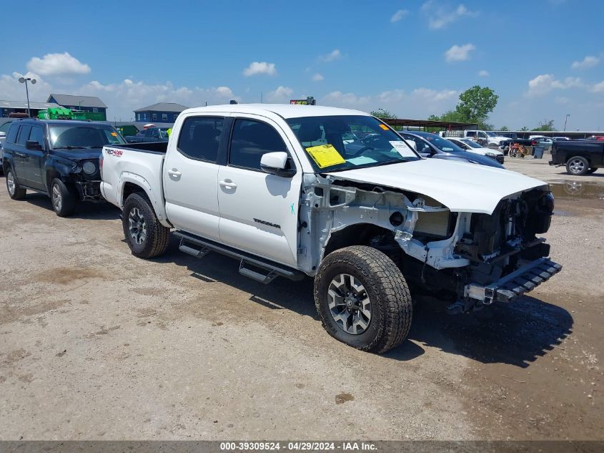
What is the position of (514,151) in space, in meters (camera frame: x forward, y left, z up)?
(36.00, -16.17, 5.72)

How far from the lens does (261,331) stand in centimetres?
445

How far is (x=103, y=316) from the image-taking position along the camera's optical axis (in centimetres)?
474

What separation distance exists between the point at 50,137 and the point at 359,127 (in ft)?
23.8

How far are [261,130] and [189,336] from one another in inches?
83.7

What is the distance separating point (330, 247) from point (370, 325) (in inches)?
35.2

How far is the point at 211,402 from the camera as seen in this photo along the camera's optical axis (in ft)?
10.9

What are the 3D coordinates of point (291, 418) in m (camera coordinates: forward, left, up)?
(3.17, 0.07, -1.29)

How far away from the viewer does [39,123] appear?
9.92m

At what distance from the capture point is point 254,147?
4.83 m

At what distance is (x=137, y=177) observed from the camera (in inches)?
245

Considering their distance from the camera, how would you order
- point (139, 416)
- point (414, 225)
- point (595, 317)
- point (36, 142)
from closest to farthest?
point (139, 416) < point (414, 225) < point (595, 317) < point (36, 142)

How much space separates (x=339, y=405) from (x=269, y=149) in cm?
251

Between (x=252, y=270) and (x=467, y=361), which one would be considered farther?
(x=252, y=270)

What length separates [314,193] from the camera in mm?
4258

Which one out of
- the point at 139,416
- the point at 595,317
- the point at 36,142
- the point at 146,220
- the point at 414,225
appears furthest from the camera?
the point at 36,142

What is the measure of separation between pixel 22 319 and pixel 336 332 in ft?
10.1

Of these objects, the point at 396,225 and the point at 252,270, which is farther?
the point at 252,270

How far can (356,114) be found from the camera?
5422 mm

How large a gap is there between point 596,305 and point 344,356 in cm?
312

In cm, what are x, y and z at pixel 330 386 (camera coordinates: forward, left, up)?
(353, -21, -120)

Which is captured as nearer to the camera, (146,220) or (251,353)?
(251,353)

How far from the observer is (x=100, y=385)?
11.6ft
